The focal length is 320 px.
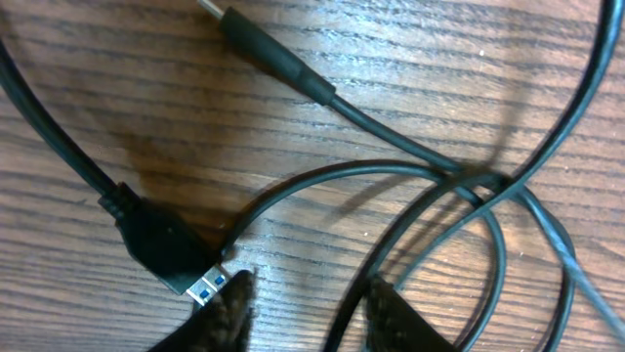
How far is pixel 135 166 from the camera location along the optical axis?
9.5 centimetres

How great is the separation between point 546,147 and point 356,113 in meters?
0.074

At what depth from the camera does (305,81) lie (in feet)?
0.304

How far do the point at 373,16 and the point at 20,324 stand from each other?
15.3 centimetres

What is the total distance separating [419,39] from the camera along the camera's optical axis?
0.095m

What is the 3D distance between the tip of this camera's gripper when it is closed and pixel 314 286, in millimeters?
28

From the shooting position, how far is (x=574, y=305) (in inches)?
5.90

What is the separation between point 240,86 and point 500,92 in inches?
3.33

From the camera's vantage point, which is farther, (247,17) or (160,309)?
(160,309)

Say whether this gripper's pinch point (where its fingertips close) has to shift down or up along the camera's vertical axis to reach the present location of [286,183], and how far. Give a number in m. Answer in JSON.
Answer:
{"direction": "up", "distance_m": 0.032}

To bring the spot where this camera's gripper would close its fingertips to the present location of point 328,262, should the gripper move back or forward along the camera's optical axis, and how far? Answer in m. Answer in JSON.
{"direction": "forward", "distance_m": 0.023}

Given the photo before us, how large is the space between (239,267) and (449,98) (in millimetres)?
92

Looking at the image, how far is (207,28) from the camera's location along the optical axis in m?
0.085

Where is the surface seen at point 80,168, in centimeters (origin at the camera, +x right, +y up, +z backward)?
(-6.6, 0.2, -8.9)

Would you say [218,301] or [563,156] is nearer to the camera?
[218,301]

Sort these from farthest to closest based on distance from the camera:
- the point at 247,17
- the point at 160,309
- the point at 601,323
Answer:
the point at 601,323 → the point at 160,309 → the point at 247,17

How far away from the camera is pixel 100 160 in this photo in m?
0.093

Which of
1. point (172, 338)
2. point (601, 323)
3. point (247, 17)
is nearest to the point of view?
point (172, 338)

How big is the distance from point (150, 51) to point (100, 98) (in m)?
0.019

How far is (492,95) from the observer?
0.105 meters

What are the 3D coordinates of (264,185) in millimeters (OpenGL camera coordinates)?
(-16, -3, -103)

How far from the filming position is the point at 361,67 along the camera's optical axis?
9.5 cm

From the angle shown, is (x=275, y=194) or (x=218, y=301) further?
(x=275, y=194)

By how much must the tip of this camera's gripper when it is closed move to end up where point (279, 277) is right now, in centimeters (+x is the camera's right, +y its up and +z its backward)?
(-1.2, -0.3, -2.2)

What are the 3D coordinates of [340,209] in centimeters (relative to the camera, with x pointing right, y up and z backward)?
(0.9, -1.2, -11.1)

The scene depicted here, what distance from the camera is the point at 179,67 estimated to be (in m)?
0.087

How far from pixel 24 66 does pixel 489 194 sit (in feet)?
0.493
